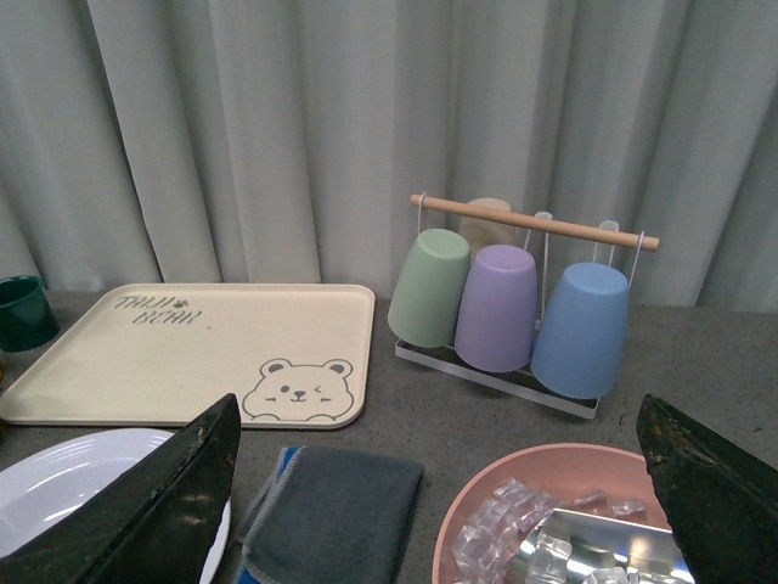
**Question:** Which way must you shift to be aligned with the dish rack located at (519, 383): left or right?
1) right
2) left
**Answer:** 1) right

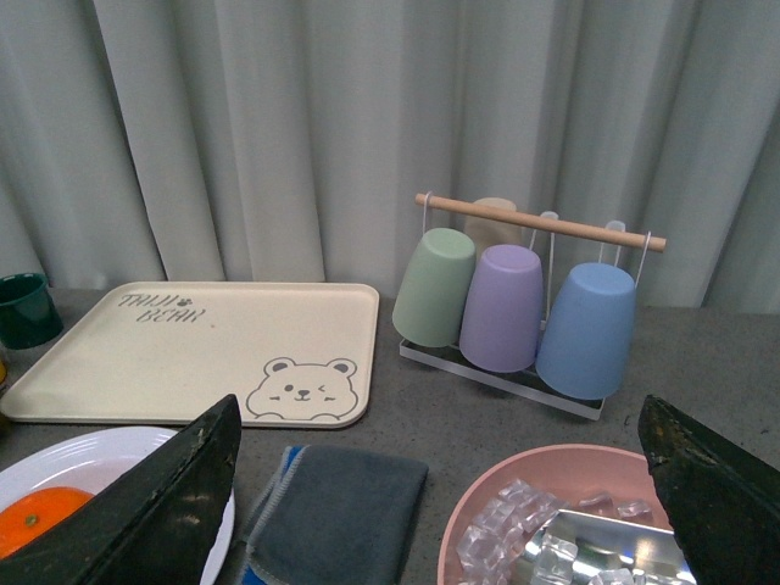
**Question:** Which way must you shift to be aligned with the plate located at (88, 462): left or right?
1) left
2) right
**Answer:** 1) left

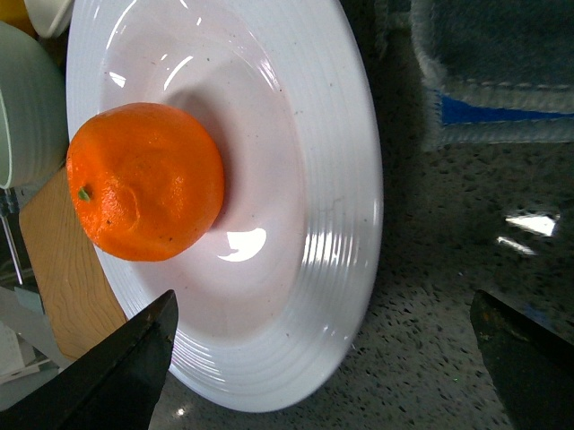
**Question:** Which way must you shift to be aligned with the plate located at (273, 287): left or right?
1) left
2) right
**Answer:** 1) left

